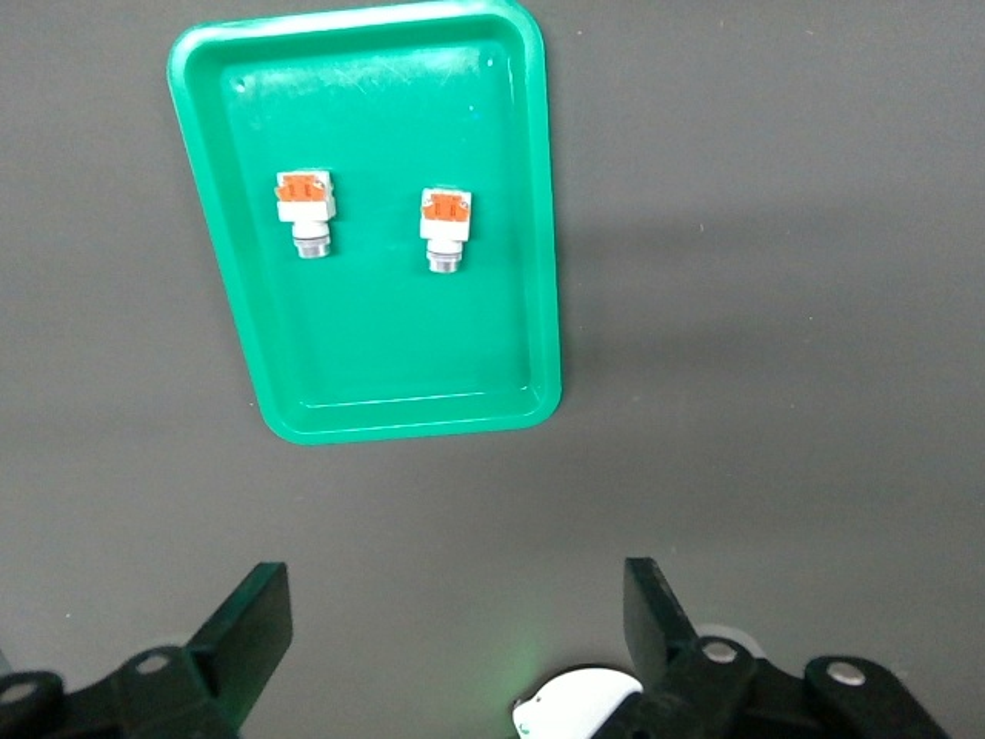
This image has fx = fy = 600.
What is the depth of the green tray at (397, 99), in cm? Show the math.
Actual span ≈ 26.5 cm
Opposite edges: (211, 236), (552, 208)
Span in the image = sqrt((552 - 211)^2 + (236 - 208)^2) = 342 px
Distance from the camera = focal length * actual span / span in the image = 600 * 26.5 / 342 = 46.5 cm
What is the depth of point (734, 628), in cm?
67.7
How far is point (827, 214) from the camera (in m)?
0.484
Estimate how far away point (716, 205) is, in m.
0.481
